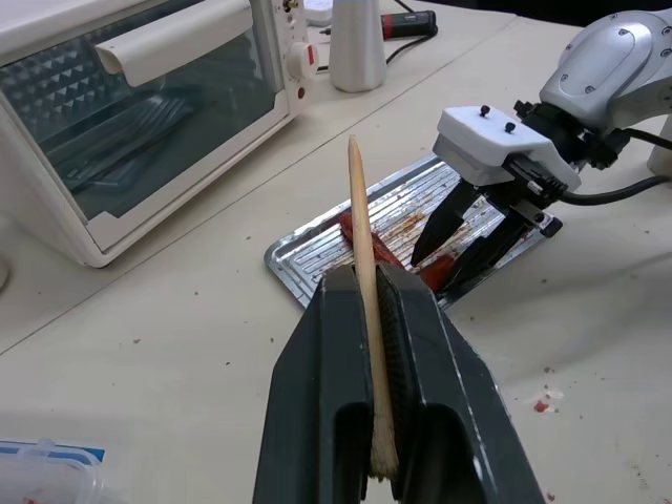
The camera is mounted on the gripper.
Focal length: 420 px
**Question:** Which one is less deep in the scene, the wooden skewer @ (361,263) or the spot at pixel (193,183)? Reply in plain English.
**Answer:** Of the wooden skewer @ (361,263) and the spot at pixel (193,183), the camera is closer to the wooden skewer @ (361,263).

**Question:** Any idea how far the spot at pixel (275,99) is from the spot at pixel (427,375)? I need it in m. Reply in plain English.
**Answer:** The spot at pixel (275,99) and the spot at pixel (427,375) are 0.429 metres apart.

